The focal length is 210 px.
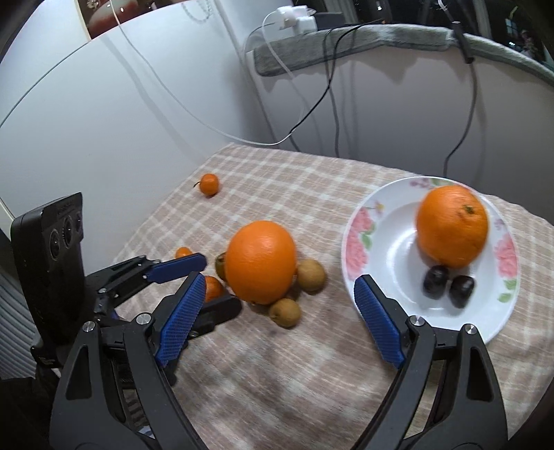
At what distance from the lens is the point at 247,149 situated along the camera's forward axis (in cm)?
42.0

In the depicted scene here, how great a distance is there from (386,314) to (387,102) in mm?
390

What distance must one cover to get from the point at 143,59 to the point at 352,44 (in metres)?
0.393

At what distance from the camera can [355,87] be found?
339mm

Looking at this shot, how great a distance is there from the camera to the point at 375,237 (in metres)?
0.184

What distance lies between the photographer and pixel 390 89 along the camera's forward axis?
297 millimetres

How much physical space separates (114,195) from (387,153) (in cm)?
56.8

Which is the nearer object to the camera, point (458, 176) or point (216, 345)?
point (216, 345)

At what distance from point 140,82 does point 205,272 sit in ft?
1.236

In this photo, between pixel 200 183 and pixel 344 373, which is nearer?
pixel 344 373

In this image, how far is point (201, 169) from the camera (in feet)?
1.422

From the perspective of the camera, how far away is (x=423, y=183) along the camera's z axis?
189 mm

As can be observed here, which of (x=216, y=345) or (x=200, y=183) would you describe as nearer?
(x=216, y=345)

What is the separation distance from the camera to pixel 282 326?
0.173 metres

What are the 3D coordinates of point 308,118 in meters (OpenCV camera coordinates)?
(0.072, -0.244, 0.475)

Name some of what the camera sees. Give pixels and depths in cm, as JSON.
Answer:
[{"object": "big orange", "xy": [260, 262], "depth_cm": 16.3}, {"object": "flowered plate", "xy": [387, 242], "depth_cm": 18.4}, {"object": "small mandarin", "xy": [208, 183], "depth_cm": 33.6}]

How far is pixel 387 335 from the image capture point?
0.224 ft

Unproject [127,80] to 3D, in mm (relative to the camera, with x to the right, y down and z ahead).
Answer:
(-285, -261, 262)
